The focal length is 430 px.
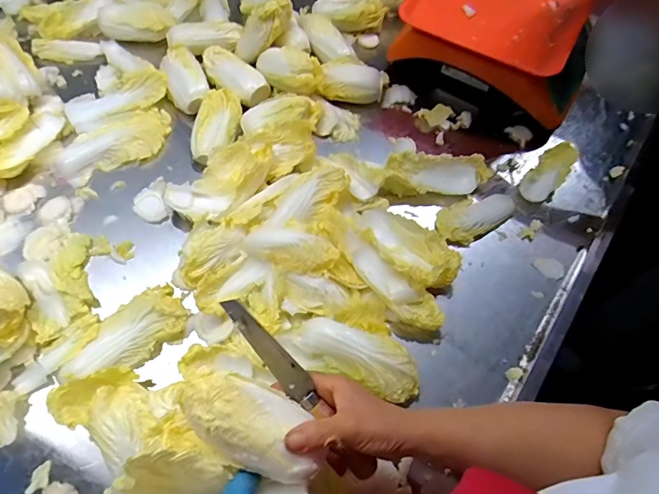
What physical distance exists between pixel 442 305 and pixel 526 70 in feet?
1.056

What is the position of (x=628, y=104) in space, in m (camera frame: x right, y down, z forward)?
(0.430, -0.205, 0.626)

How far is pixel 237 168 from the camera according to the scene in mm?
572

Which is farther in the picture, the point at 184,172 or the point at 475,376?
the point at 184,172

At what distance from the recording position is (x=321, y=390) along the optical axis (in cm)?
38.8

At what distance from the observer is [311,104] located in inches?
24.56

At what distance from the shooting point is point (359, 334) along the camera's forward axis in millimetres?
482

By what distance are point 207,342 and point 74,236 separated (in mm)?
224

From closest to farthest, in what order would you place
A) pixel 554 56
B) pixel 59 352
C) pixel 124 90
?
pixel 59 352 < pixel 554 56 < pixel 124 90

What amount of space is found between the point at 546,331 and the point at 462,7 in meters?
0.461

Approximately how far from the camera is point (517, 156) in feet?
2.073

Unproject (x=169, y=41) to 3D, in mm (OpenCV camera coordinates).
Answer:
(-246, -316, 669)

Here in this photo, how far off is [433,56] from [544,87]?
0.176m

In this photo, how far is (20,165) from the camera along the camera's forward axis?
574 millimetres

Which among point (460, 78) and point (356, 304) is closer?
point (356, 304)

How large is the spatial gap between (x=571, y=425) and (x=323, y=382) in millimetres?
216

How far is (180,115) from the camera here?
26.36 inches

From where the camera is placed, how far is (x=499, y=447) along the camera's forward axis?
0.363m

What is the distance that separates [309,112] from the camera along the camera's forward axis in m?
0.628

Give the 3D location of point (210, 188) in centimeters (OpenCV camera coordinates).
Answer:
(-15.5, -7.5, 56.3)

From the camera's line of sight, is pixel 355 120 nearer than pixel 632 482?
No

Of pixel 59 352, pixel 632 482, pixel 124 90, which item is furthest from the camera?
pixel 124 90

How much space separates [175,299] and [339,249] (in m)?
0.209
